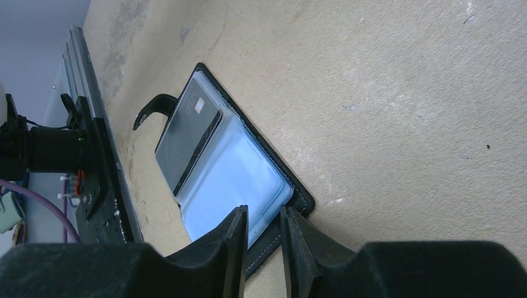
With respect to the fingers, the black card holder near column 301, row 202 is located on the right.
